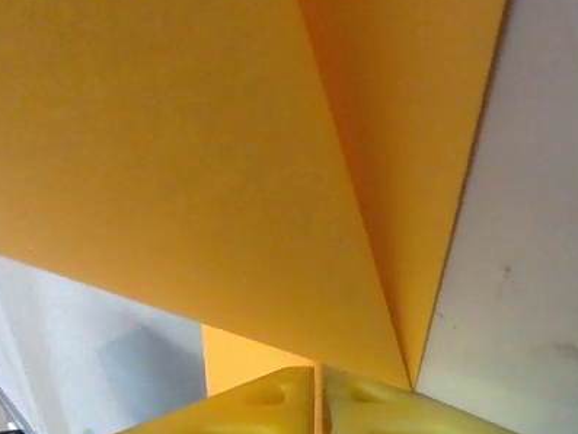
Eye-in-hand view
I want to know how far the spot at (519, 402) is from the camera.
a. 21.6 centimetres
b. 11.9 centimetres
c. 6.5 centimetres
c
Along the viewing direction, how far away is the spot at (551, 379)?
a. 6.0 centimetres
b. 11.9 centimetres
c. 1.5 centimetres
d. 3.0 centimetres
a
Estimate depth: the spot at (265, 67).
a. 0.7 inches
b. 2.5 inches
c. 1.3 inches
b
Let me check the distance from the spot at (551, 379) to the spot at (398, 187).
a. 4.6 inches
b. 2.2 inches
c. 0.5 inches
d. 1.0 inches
d
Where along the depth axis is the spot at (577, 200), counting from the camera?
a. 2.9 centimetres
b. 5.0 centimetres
b
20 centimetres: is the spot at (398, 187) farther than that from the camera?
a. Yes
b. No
b
